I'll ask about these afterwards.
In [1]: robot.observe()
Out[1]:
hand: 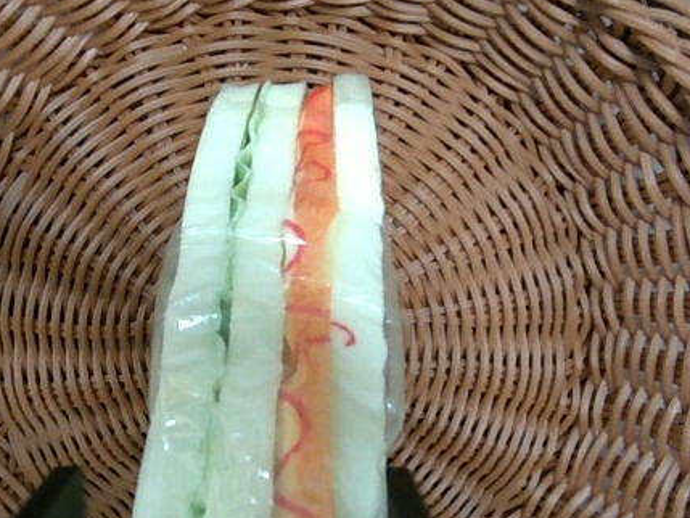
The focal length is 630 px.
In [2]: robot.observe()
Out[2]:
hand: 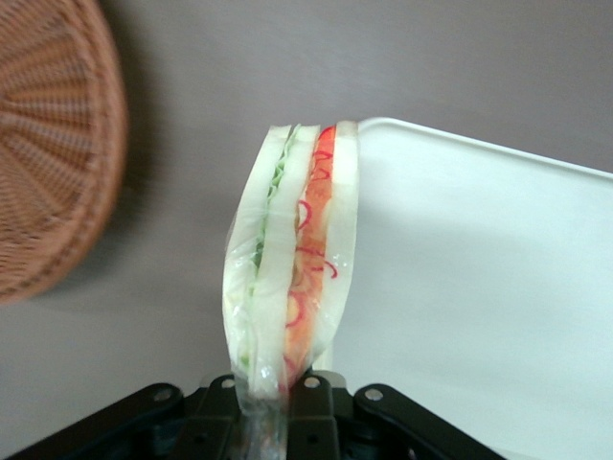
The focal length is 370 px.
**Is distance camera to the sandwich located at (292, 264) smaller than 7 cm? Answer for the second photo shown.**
no

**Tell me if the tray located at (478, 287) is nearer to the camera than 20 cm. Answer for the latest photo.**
no

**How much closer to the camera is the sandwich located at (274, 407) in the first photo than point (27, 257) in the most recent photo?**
16.0 cm

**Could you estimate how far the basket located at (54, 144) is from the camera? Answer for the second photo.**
about 27.7 cm

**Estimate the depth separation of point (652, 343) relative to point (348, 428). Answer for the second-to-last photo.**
about 8.0 cm

